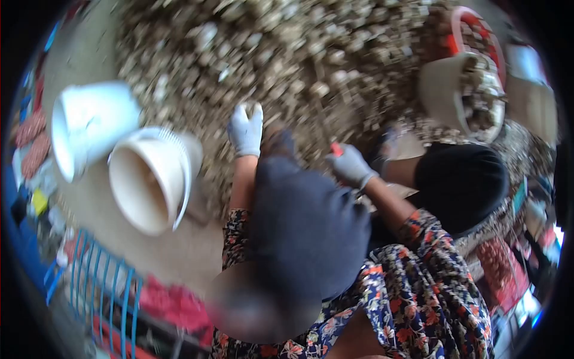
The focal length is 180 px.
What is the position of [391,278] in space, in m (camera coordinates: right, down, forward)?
(0.146, 0.130, 0.204)

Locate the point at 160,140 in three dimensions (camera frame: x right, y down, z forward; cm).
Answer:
(-36.6, -13.1, 42.8)

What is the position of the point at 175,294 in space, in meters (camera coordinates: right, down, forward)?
(-0.960, 0.925, 1.151)

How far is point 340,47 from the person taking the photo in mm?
386

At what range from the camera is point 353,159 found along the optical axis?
1.175ft

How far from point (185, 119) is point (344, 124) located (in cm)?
52.8

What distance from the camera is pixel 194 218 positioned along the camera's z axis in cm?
75.1

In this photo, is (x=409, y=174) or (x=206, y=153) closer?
(x=409, y=174)

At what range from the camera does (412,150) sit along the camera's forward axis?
0.53 m

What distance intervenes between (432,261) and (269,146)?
1.665 feet

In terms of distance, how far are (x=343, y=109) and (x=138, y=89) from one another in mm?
720

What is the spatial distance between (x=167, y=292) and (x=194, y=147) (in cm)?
143.1

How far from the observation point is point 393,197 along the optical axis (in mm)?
311

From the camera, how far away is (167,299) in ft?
3.77

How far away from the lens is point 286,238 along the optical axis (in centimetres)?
13.2

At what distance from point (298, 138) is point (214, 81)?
31.5 centimetres

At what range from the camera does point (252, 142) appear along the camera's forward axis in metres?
0.37

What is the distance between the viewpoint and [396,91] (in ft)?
1.40

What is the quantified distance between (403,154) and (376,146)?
139 mm
